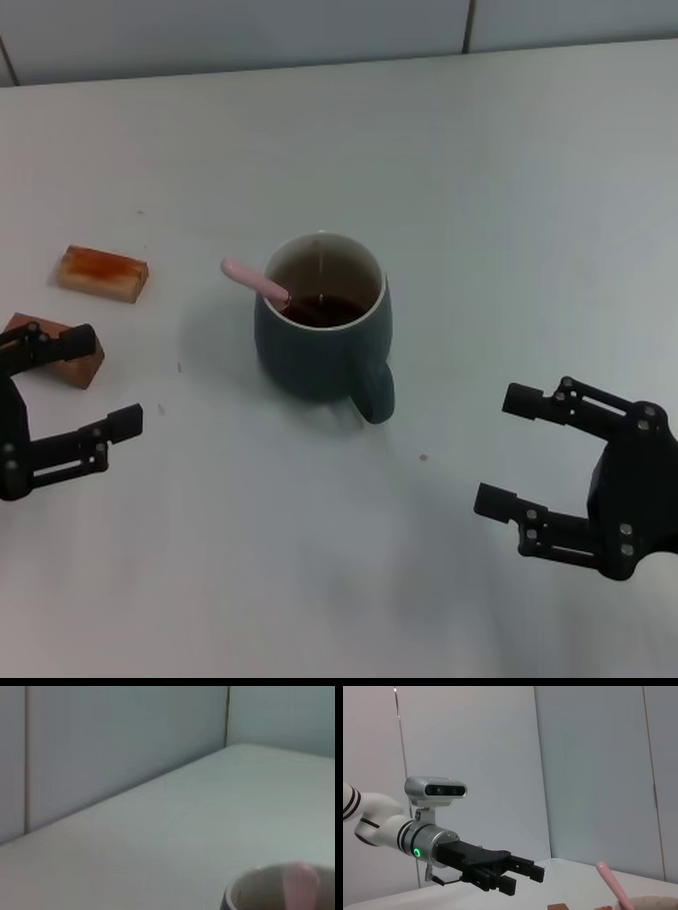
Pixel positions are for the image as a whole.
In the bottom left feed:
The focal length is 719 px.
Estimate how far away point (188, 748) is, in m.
0.85
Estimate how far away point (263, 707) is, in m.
0.93
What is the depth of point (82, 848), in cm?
58.2
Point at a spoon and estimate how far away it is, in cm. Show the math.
Location: (301, 898)
Endpoints: (284, 901), (316, 901)
Size in the image = 316 - 284 = 32 px
Physical size ≈ 1.6 cm
Depth = focal length · physical size / size in the image = 719 · 1.6 / 32 = 36.0 cm
